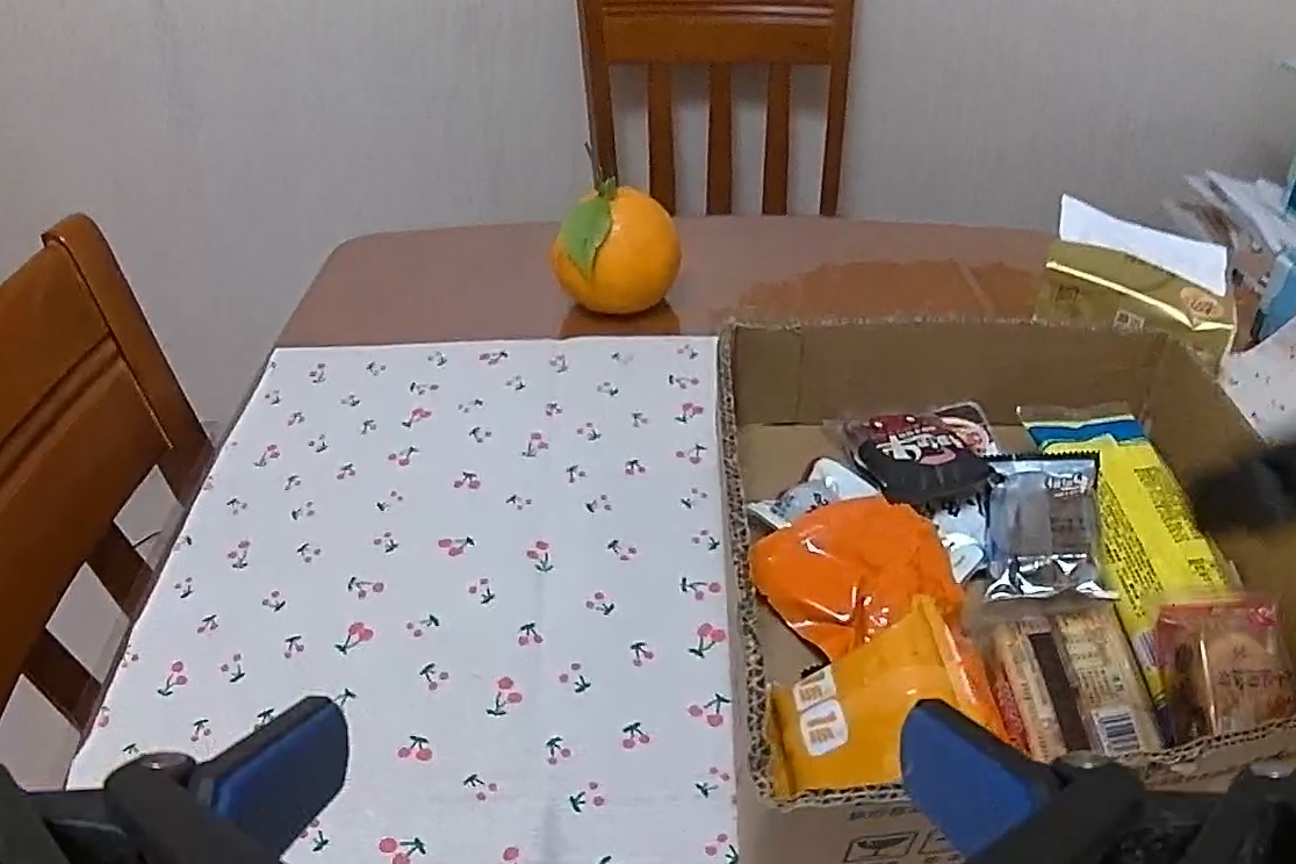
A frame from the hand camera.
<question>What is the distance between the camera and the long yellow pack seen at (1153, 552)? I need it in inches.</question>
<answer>Approximately 12.8 inches.</answer>
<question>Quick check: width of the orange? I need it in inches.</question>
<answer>Approximately 3.0 inches.</answer>
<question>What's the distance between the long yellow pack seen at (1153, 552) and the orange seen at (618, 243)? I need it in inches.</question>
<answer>Approximately 13.3 inches.</answer>
